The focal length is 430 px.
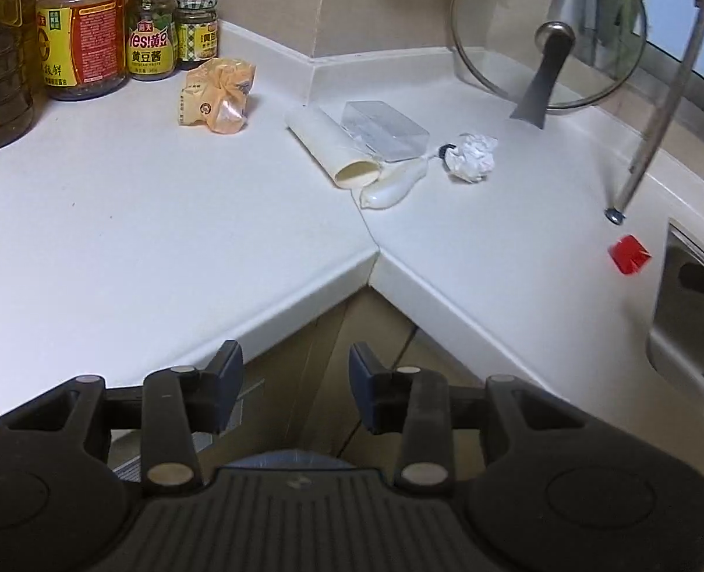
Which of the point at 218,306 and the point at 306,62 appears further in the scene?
the point at 306,62

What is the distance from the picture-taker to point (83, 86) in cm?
39.4

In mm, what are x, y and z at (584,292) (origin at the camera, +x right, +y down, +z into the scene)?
(215, 10, 361)

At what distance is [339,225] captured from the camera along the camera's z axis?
345 millimetres

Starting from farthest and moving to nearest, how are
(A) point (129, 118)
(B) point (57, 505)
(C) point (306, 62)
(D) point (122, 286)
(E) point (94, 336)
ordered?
(C) point (306, 62)
(A) point (129, 118)
(D) point (122, 286)
(E) point (94, 336)
(B) point (57, 505)

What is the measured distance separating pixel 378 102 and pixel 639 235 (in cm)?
37.4

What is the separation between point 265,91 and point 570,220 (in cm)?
39.6

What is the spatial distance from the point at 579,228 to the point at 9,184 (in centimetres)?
57.9

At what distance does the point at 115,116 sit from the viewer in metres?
0.40

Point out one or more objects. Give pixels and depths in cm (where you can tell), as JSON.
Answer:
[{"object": "white corner countertop", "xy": [106, 202], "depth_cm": 30.6}, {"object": "glass pot lid", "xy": [548, 22]}]

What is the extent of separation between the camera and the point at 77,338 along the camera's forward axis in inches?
8.81

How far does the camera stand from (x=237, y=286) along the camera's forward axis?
0.28 metres

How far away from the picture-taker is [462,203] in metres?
0.41

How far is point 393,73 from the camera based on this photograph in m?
0.55

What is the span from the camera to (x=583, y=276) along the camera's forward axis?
37.6cm

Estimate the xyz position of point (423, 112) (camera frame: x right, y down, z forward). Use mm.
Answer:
(101, -230, 547)

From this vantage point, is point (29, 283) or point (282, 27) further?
point (282, 27)

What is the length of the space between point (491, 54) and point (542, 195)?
0.43 metres
